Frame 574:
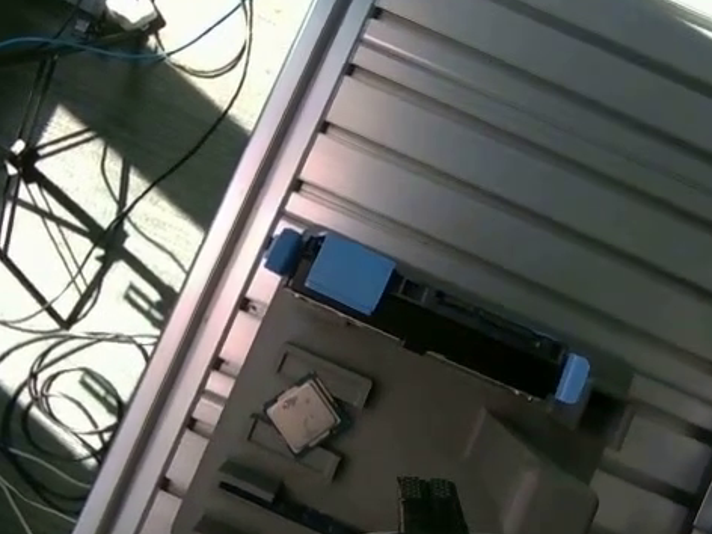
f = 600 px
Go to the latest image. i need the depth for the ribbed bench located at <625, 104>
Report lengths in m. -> 0.365 meters
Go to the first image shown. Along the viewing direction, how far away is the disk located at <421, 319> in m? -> 0.208 meters
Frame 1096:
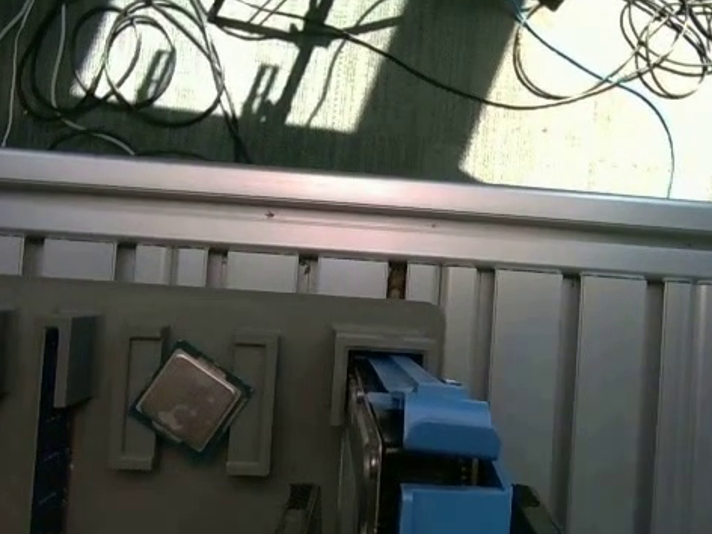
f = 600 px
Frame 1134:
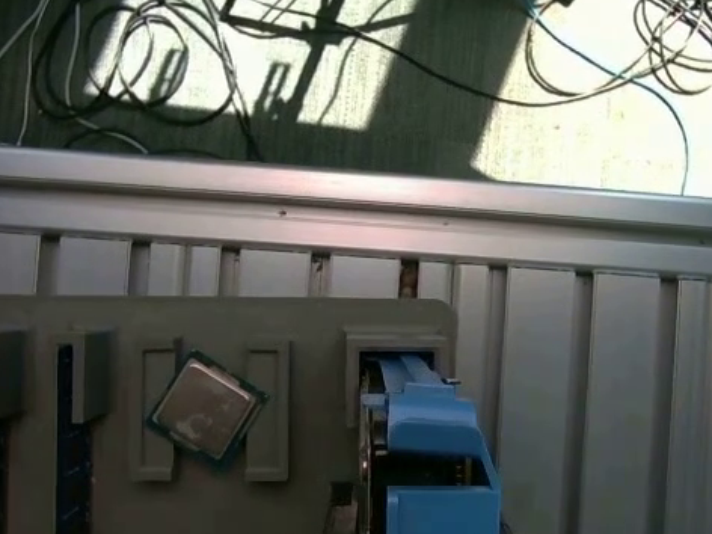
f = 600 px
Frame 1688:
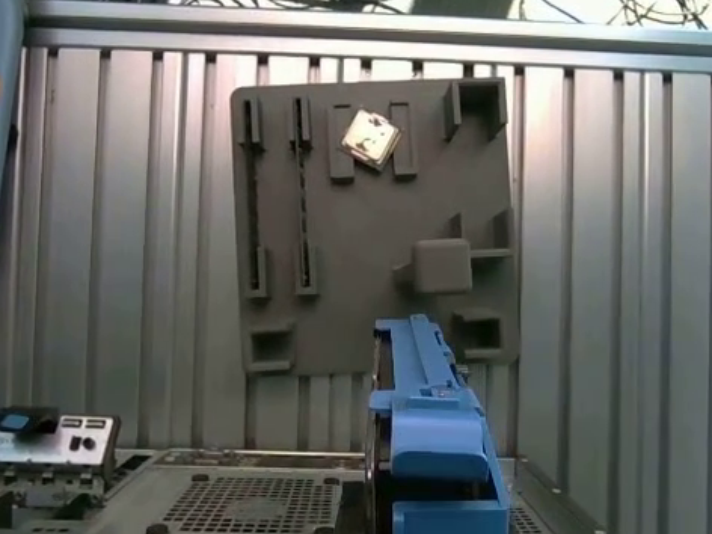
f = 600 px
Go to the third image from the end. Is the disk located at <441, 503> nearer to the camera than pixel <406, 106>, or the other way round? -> the disk located at <441, 503>
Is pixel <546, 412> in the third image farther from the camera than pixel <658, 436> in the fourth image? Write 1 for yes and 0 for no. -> 0
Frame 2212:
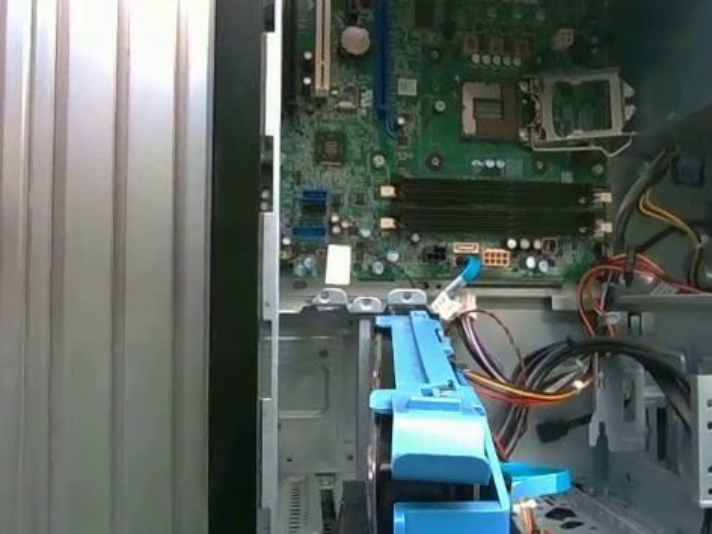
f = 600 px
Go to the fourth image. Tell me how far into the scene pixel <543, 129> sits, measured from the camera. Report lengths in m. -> 0.461 meters
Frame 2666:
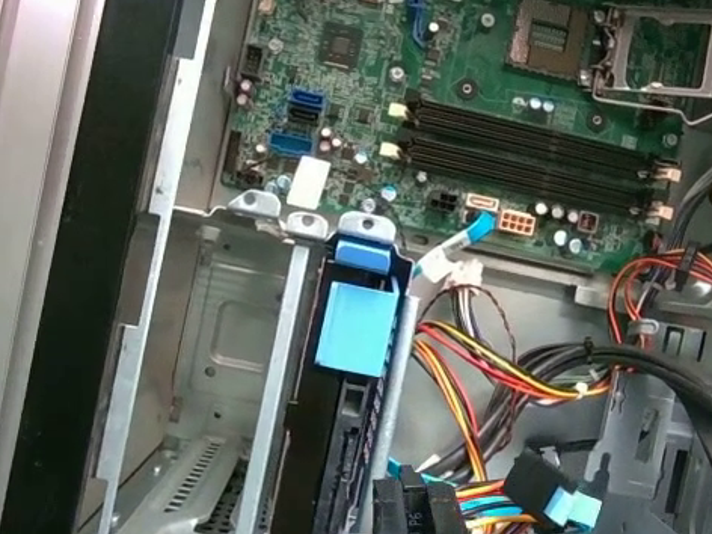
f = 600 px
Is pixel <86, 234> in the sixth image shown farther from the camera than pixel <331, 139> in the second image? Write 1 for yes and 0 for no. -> 0
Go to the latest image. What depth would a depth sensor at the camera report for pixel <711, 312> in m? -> 0.260 meters
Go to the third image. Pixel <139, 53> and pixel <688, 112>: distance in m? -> 1.038 meters
